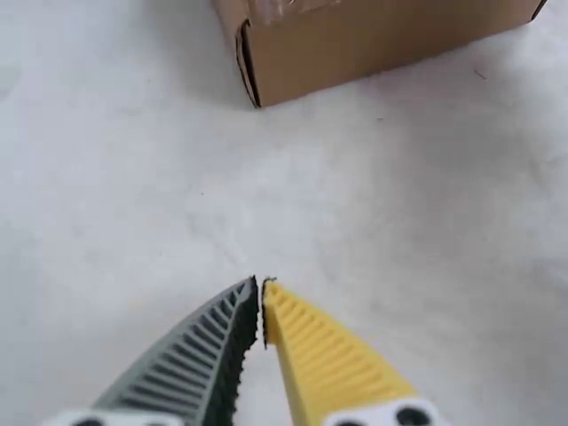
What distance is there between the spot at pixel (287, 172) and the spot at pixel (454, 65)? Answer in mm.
107
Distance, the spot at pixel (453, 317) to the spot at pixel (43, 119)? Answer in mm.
221
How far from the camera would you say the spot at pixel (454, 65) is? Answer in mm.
210
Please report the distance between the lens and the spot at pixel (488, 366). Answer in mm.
155
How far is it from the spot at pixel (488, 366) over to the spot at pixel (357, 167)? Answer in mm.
99
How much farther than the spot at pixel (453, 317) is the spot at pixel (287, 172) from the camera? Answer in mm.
29
